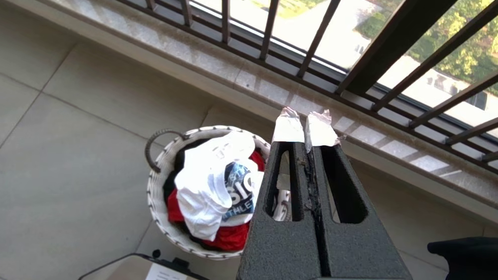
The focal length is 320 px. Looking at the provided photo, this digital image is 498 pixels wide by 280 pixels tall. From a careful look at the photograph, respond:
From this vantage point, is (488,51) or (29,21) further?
(29,21)

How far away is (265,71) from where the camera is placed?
0.883 metres

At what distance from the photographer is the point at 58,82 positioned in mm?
1086

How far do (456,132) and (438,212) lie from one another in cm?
39.8

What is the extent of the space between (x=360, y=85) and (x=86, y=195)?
2.920 feet

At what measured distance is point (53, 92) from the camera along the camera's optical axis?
1084 millimetres

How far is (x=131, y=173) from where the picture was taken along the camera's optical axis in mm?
1070

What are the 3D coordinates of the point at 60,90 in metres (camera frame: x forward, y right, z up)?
(1.085, -0.596, 0.159)

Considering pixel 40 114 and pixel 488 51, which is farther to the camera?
pixel 40 114

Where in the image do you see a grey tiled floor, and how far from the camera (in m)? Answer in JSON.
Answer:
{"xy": [42, 153], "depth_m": 1.073}

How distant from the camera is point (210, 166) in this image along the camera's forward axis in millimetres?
719

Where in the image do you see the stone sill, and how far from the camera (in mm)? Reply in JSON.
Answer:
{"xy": [234, 73], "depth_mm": 884}

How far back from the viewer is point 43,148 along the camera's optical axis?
1.074 m

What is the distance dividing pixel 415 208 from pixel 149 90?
993mm

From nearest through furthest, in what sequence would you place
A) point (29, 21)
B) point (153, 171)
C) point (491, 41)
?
point (491, 41) < point (153, 171) < point (29, 21)

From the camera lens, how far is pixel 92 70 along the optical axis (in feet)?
3.574

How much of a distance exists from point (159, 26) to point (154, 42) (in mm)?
46

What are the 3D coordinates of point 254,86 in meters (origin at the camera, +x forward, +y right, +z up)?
(0.878, 0.020, 0.141)

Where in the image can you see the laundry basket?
(158, 204)
